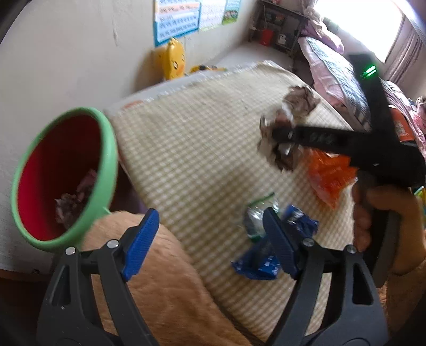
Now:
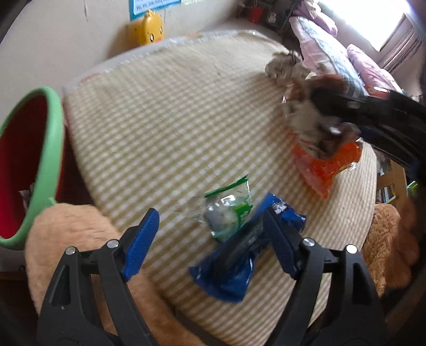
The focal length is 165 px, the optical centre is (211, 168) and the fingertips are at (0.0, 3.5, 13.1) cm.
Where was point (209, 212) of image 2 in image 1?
[245, 219]
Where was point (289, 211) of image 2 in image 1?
[305, 217]
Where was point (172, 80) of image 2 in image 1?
[209, 113]
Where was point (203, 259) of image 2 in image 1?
[241, 256]
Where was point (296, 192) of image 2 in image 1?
[310, 204]
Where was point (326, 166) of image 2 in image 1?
[334, 182]
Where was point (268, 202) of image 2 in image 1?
[289, 212]
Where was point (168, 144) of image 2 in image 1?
[212, 168]
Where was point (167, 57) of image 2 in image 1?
[201, 91]
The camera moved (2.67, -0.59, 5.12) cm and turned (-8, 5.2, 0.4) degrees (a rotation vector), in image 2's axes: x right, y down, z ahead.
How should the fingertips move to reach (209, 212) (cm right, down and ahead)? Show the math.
Same point in image 1: (245, 219)
Lens distortion: too large to triangulate
Estimated depth ≈ 14.7 cm
Right of the camera = (x - centre x) * depth / focal length = (209 - 211) * 14.7 / 165 = -0.2 cm
Down from the camera = (y - centre y) * depth / focal length = (212 - 168) * 14.7 / 165 = 3.9 cm
Offset = (right, down, depth) - fingertips = (-0.2, 3.9, 14.7) - (0.0, 3.5, 13.1) = (-0.2, 0.4, 1.6) cm
Between the fingers? maybe
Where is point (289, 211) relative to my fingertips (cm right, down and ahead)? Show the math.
Same point in image 1: (305, 217)
Lens distortion: too large to triangulate
Estimated depth ≈ 14.0 cm
Right of the camera ≈ 7.3 cm
Down from the camera ≈ 4.1 cm
Offset = (right, down, depth) - fingertips = (7.3, 4.1, 14.0) - (0.0, 3.5, 13.1) = (7.3, 0.6, 0.9) cm
Between the fingers? no
